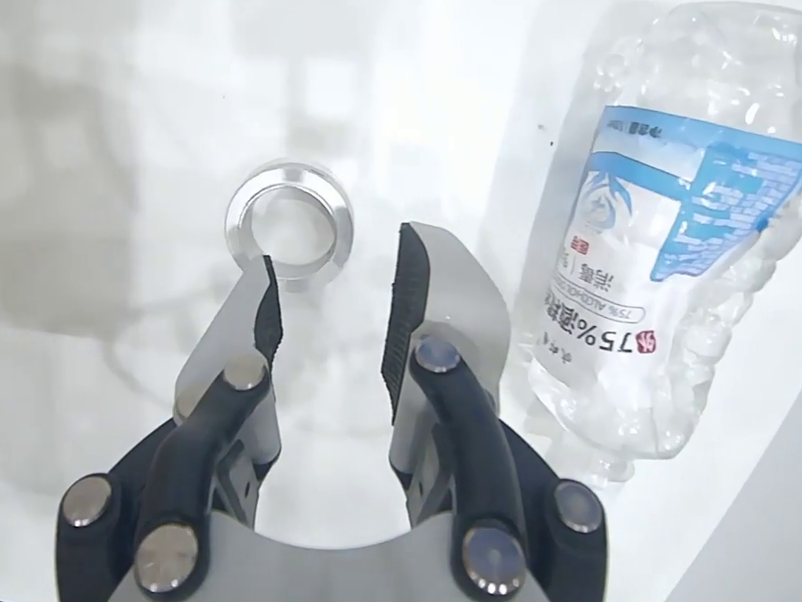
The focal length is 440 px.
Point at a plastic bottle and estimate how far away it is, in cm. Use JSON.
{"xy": [731, 117], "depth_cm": 10.7}
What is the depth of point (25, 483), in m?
0.24
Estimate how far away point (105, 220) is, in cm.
18.3
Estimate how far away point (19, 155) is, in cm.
17.6
